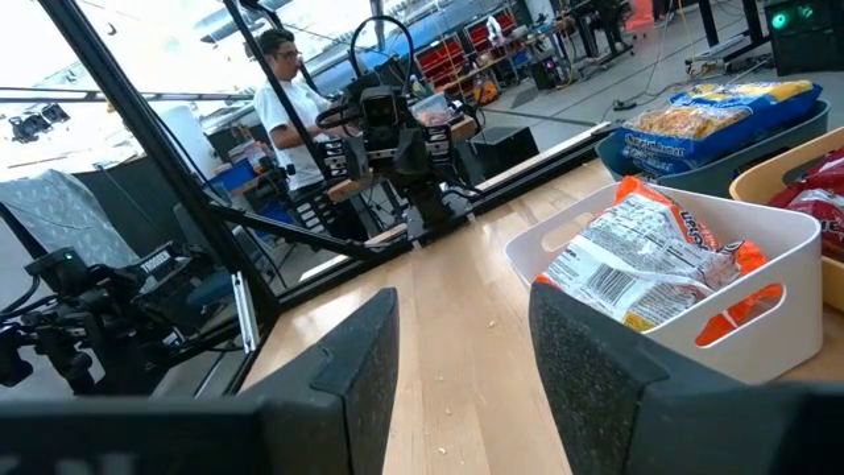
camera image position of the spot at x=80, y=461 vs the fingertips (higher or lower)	lower
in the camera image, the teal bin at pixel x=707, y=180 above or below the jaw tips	above
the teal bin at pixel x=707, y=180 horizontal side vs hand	right
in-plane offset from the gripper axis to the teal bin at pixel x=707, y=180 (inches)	right by 10, down by 1
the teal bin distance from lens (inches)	15
